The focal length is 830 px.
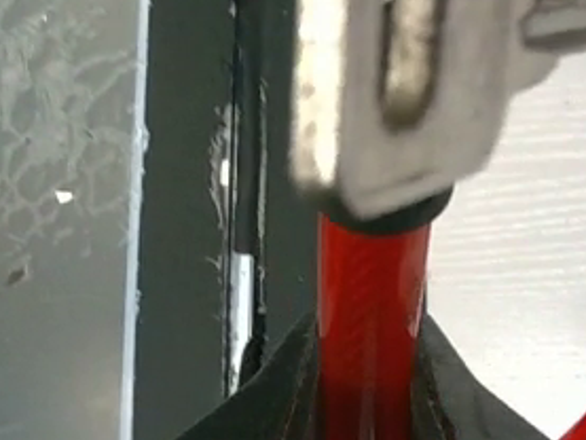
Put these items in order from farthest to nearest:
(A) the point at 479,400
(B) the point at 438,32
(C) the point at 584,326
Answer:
(C) the point at 584,326 → (A) the point at 479,400 → (B) the point at 438,32

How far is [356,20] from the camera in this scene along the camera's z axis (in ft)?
0.230

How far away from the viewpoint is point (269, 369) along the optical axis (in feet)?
0.378

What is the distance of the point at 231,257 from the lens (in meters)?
0.424

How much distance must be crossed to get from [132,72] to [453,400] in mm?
407

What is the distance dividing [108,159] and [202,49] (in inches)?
3.26

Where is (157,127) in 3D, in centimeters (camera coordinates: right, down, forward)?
(-7.3, -5.0, 46.0)

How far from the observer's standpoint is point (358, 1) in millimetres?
69

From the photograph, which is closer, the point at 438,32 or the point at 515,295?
the point at 438,32

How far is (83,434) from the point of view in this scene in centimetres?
45.6

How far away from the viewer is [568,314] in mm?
333

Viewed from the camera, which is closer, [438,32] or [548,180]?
[438,32]

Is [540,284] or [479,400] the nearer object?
[479,400]

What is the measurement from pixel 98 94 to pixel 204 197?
104 millimetres

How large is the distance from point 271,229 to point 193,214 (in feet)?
0.155

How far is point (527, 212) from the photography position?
1.144 feet

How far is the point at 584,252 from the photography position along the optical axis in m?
0.333

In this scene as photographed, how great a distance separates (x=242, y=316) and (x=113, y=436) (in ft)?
0.331

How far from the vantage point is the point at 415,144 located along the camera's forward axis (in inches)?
3.08

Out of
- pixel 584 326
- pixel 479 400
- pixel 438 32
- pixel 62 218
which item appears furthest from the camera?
pixel 62 218

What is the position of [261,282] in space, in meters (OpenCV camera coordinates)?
(-0.015, 0.031, 0.416)

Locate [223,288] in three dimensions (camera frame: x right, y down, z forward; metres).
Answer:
(-0.034, 0.035, 0.421)

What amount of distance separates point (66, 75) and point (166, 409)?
209 mm
